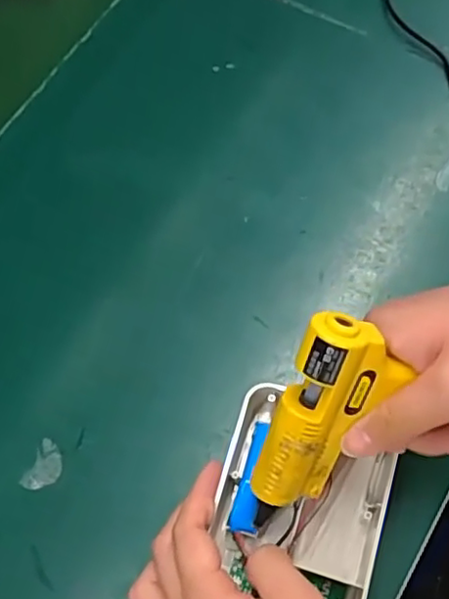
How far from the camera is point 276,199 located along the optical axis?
495mm

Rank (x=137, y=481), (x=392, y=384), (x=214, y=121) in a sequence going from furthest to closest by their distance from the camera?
(x=214, y=121), (x=137, y=481), (x=392, y=384)

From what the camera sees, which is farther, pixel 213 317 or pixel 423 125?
pixel 423 125

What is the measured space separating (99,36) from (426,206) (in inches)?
12.62

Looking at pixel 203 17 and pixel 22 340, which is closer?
pixel 22 340

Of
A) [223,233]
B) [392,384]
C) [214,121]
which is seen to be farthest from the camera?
[214,121]

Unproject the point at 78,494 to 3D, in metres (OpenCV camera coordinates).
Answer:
(-0.103, 0.138, 0.440)

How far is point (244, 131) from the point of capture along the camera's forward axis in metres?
0.530

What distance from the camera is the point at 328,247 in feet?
1.564

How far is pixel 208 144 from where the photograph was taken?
52.2 cm

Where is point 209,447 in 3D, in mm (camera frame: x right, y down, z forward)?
(-10, 101, 424)

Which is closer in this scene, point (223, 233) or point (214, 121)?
point (223, 233)

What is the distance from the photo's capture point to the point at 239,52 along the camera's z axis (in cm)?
56.0

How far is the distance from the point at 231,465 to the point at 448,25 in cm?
41.6

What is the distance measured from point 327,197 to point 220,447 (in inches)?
8.28

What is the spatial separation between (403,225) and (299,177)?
90 millimetres

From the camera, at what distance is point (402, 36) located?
1.823ft

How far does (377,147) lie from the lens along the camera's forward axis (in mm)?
516

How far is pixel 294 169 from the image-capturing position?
0.509 meters

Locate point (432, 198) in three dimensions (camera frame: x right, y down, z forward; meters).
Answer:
(0.162, -0.078, 0.490)

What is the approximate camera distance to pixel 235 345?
0.452 meters

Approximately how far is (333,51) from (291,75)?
0.045m

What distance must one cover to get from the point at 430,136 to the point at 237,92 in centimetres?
16.4
